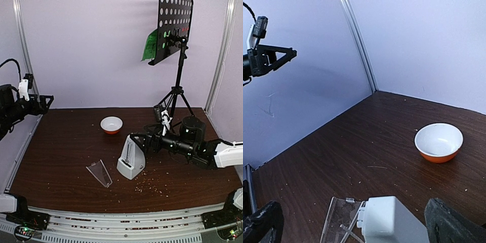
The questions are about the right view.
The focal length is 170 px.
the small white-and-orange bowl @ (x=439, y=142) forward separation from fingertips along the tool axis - 282 millimetres
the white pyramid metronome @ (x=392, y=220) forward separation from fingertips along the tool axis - 14 millimetres
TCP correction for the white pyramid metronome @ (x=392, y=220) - right by 31 millimetres and down by 33 millimetres
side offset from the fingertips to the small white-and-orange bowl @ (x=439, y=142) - right by 222 millimetres
